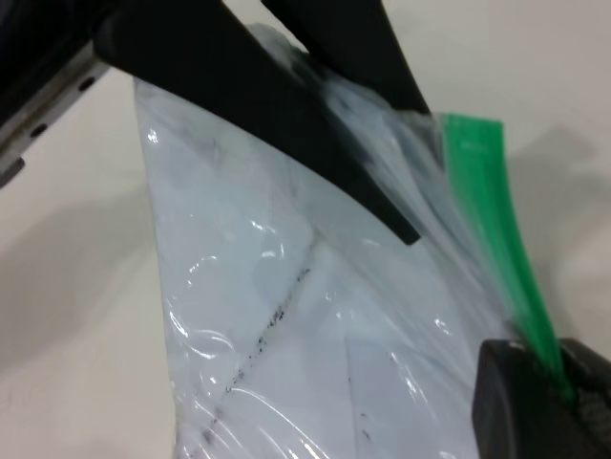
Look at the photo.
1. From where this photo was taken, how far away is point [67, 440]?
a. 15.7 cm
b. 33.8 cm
b
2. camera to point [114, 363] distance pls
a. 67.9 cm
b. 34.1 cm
b
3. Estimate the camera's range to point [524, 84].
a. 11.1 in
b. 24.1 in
a
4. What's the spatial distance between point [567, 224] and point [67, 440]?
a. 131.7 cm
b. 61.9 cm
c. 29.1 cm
c
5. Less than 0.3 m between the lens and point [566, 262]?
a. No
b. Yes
b
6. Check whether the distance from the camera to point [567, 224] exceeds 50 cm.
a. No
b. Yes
a
